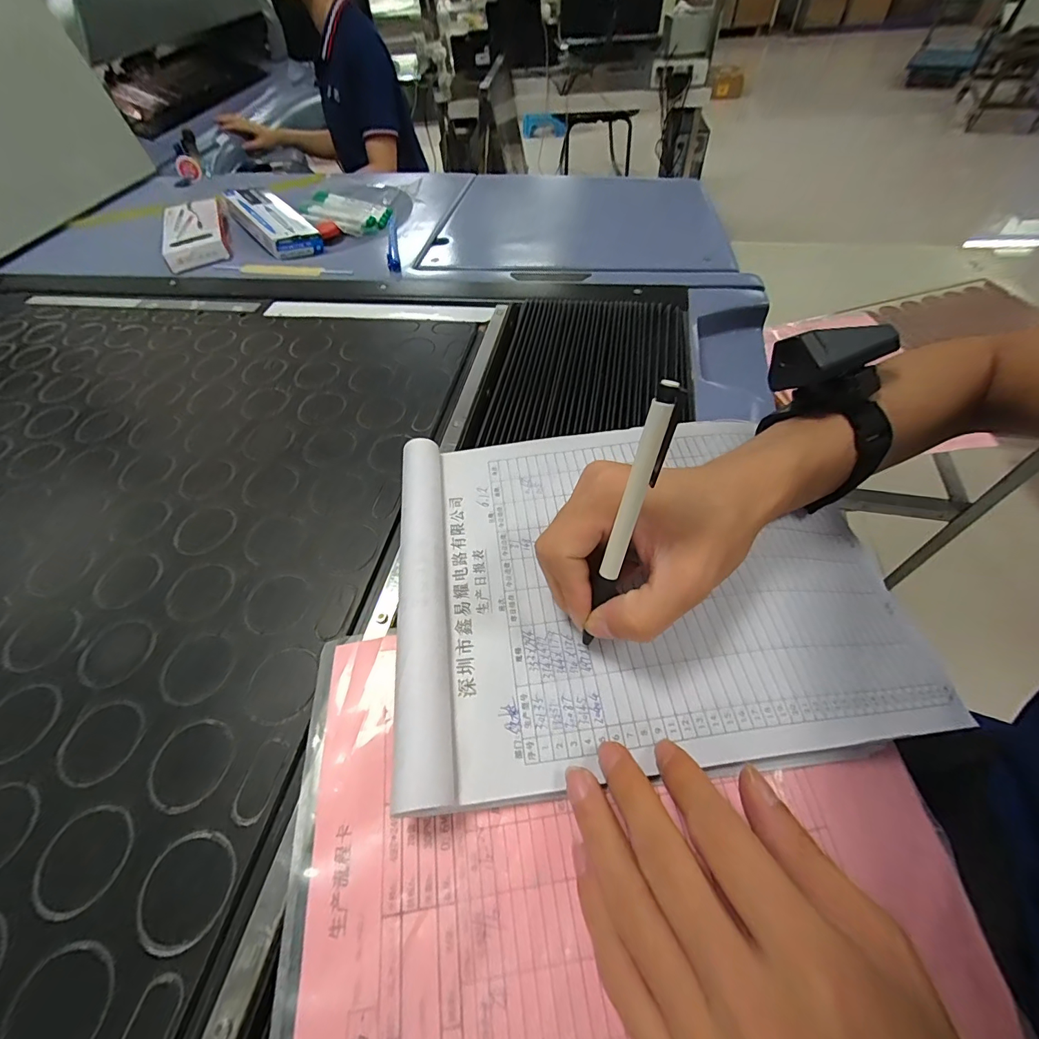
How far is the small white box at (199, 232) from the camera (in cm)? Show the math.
Edge pixels: (161, 244), (227, 228)
Real size ~ 9.0 cm
Apparent size = sqrt((227 - 161)**2 + (244 - 228)**2) = 68 px
Focal length ~ 450 px
Distance = focal length * real size / apparent size = 450 * 9.0 / 68 = 59.6 cm
